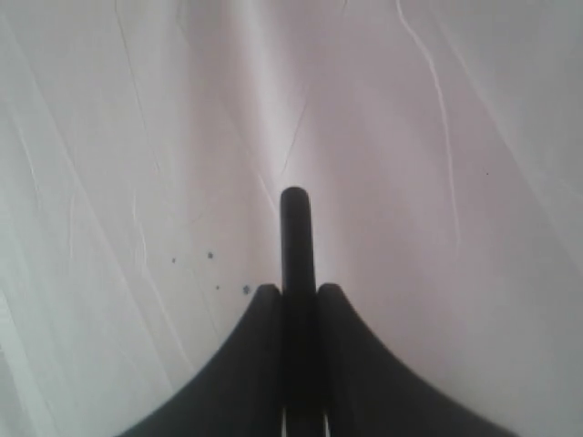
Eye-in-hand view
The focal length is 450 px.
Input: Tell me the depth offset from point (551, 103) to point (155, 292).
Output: 242 millimeters
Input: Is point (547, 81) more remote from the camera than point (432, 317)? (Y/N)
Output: N
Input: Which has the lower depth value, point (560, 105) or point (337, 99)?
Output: Point (560, 105)
